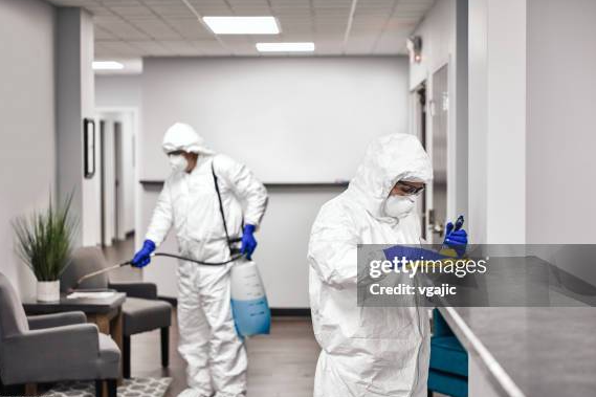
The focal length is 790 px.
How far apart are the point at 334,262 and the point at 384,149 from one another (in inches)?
16.2

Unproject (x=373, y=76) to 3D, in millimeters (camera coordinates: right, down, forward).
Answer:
(675, -1087, 7038)

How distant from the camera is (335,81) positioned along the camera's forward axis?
277 inches

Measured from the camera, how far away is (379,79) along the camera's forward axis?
7.03 metres

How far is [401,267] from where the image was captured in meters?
2.37

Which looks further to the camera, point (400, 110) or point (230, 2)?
point (400, 110)

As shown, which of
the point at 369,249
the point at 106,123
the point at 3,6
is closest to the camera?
the point at 369,249

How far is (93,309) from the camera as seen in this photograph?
13.3 ft

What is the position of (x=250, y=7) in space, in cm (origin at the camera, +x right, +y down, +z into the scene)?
(-29, -117, 485)

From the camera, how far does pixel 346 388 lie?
245cm

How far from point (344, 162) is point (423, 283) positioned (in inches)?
184

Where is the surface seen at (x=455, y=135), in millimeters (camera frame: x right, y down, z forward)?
(837, -335, 4188)

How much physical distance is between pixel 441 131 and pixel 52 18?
2.50 meters

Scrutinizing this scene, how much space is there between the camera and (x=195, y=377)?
4260 millimetres

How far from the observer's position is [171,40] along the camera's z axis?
6152 mm

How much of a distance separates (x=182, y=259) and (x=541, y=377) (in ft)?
10.2

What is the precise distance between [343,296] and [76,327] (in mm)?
1677

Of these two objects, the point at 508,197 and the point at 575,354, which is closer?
the point at 575,354

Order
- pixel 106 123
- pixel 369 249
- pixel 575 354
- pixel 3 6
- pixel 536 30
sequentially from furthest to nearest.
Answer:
pixel 106 123 > pixel 3 6 > pixel 536 30 > pixel 369 249 > pixel 575 354

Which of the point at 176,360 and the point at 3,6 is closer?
the point at 3,6

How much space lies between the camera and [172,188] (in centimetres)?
440

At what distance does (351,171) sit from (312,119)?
1.89ft

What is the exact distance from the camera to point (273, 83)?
707 centimetres
